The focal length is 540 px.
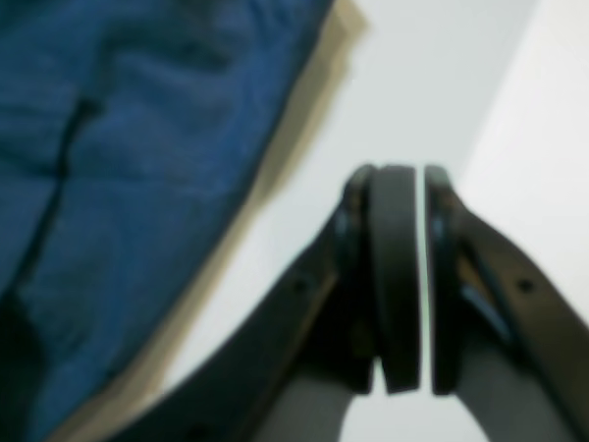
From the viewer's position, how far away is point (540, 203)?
0.213 meters

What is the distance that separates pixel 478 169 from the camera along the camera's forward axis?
0.219 metres

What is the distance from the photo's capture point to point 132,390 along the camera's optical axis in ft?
0.634

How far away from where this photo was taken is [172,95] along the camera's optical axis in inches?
9.12

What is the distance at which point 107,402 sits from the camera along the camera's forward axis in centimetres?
19.3

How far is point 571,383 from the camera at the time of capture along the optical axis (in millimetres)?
57

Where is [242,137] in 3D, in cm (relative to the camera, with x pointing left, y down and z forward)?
(1.8, -3.2, 22.2)

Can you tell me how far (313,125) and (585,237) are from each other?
0.123m

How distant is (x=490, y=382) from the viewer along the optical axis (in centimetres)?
7.9

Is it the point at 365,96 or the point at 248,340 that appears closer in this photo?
the point at 248,340

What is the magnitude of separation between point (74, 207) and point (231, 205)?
0.054 m

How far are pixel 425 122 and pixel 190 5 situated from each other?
11.2 centimetres

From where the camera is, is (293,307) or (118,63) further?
(118,63)

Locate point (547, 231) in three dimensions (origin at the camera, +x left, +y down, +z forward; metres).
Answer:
(-0.105, 0.004, 0.208)

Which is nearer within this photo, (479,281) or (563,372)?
(563,372)

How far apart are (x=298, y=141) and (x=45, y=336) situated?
0.365 ft

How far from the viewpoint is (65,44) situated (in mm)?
240

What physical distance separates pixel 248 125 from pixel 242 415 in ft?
0.569

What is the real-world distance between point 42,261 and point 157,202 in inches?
1.63

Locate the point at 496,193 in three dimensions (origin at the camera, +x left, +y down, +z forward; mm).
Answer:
(-84, -12, 215)

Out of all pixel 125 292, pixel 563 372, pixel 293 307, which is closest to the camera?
pixel 563 372

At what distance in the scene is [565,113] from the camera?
22.9cm

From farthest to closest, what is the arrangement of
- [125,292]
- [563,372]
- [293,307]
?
1. [125,292]
2. [293,307]
3. [563,372]
